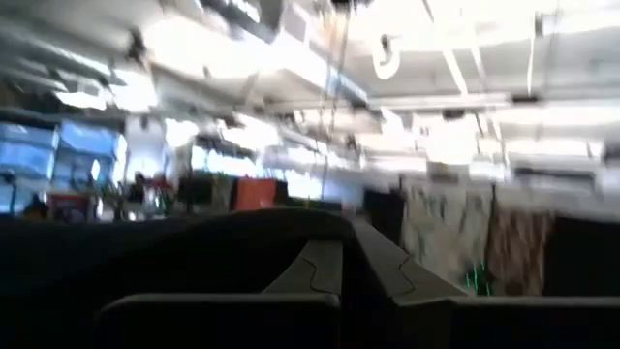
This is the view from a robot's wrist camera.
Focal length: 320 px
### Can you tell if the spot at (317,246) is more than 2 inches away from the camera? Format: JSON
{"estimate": true}

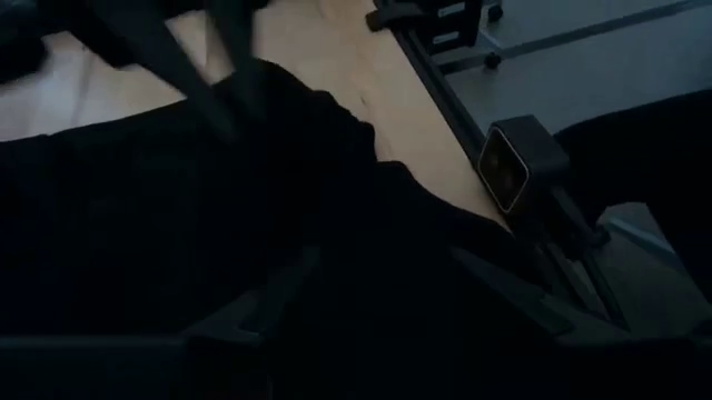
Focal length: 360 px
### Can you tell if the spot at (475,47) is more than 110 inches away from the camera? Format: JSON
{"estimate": false}

